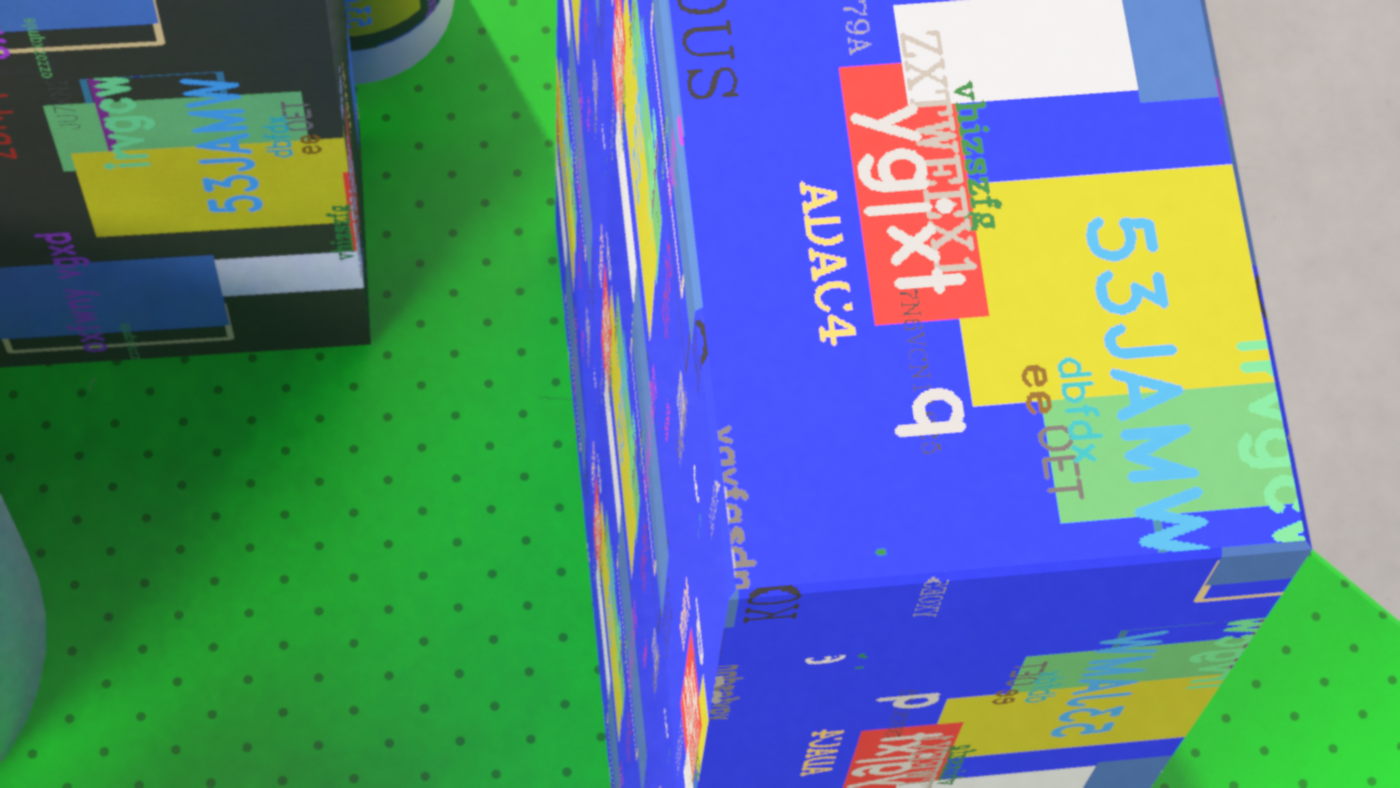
Operator: depth check: point (603, 474) vs point (210, 447), which is farther
Robot: point (210, 447)
Operator: Distance of point (579, 110) from camera < 32 inches?
Robot: Yes.
Operator: What depth does the camera see point (466, 742) at in inches? Number only.
Robot: 24.4
Operator: In this picture, how far from the camera is point (66, 701) in inches? Number only.
Robot: 24.3
